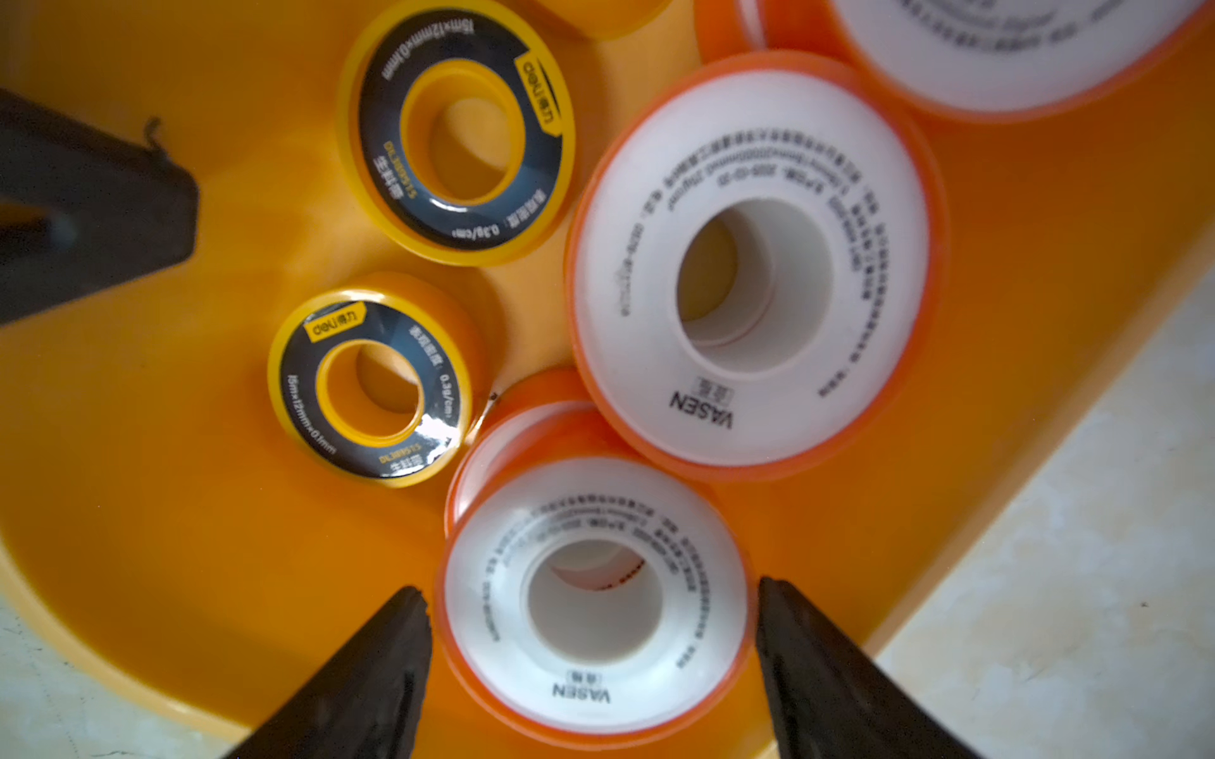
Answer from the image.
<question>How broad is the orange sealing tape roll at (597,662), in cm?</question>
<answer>6.9</answer>
